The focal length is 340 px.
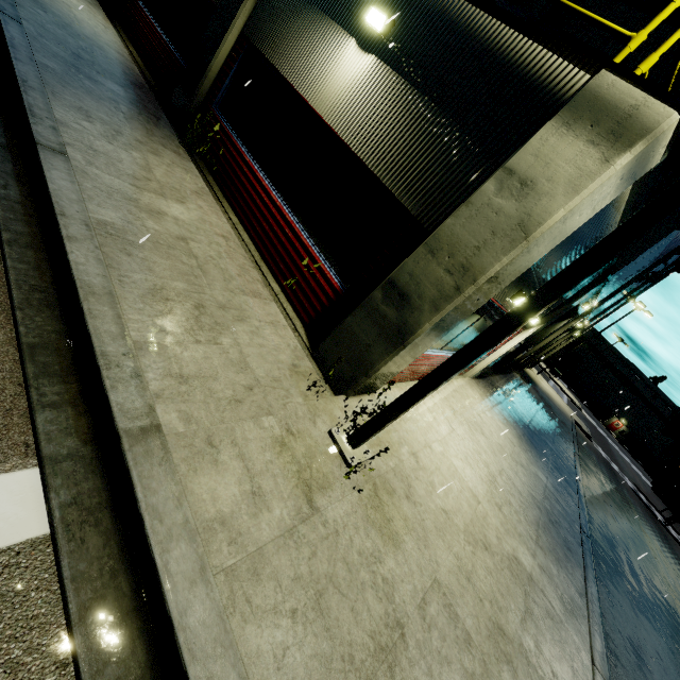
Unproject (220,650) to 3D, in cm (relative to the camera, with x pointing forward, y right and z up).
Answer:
(212, -75, -194)

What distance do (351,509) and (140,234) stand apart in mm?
4255

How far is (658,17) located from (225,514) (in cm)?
664

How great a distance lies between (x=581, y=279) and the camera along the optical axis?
123 inches

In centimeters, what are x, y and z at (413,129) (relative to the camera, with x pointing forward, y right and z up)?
(509, 111, 316)

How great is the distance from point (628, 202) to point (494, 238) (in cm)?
310

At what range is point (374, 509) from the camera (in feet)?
13.2

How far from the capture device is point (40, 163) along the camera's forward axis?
3.96 metres

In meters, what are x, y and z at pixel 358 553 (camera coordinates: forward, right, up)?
(3.42, 0.19, -2.14)

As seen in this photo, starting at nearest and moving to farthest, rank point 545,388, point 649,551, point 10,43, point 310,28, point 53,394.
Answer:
point 53,394, point 10,43, point 310,28, point 649,551, point 545,388

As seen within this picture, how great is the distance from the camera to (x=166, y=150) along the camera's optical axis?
22.1 ft

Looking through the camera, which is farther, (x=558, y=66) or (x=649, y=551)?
(x=649, y=551)

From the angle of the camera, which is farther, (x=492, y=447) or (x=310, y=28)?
(x=492, y=447)

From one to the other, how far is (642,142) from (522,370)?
25.5 m

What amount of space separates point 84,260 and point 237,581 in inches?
129

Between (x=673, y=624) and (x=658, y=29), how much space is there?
693 inches

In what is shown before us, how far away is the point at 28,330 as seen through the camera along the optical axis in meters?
2.81

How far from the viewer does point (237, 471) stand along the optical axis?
3.08 meters

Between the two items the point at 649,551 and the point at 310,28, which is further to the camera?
the point at 649,551

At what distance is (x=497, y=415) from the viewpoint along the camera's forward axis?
11.2m

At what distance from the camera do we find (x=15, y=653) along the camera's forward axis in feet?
5.81

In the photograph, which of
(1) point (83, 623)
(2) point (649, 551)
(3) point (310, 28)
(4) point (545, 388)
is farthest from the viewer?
(4) point (545, 388)

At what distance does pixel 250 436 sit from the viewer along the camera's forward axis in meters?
3.45
